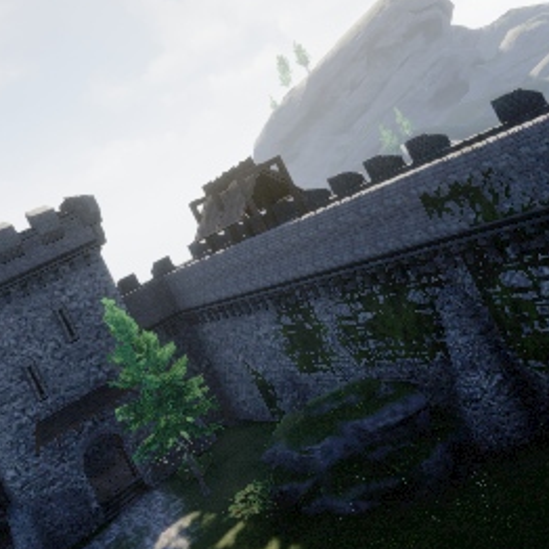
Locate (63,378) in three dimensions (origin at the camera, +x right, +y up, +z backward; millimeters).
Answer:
(-12038, -5634, -39085)

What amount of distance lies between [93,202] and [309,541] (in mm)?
23908

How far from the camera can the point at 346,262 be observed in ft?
95.8

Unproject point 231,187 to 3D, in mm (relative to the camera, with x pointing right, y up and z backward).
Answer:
(-2471, 5014, -37181)

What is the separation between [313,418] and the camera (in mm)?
29547

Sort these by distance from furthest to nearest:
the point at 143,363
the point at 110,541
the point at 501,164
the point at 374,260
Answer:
1. the point at 110,541
2. the point at 143,363
3. the point at 374,260
4. the point at 501,164

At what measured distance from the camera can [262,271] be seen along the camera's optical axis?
3489 centimetres

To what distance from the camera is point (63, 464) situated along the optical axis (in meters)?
38.5

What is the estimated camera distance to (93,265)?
40.8 m

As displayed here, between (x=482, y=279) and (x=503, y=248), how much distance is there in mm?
1771

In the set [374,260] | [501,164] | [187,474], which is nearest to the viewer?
[501,164]

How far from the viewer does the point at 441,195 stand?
23502 millimetres

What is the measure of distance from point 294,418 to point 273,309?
6759 mm

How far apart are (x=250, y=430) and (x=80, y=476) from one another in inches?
386

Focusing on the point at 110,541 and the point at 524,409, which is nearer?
the point at 524,409

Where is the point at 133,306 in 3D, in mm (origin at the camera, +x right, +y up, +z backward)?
(-9297, -1870, -44237)

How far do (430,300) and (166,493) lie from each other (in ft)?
63.2

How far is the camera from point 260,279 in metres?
35.4

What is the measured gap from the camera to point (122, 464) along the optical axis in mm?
45856

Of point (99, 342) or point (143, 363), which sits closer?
point (143, 363)

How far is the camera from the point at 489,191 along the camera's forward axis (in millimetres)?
21883

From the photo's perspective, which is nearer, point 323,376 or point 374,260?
point 374,260

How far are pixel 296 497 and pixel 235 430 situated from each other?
14495 millimetres
